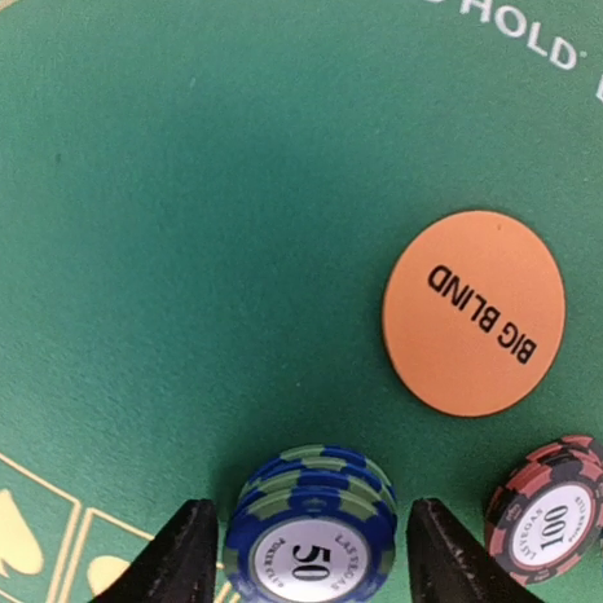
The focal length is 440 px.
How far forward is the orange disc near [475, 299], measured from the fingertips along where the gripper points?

Approx. 0.026 meters.

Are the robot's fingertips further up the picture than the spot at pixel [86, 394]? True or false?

False.

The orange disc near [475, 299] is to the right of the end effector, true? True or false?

True.

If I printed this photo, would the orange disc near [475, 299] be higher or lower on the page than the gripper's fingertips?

Higher.

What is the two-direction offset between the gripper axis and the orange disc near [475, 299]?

Right by 0.038 meters; up by 0.045 meters.

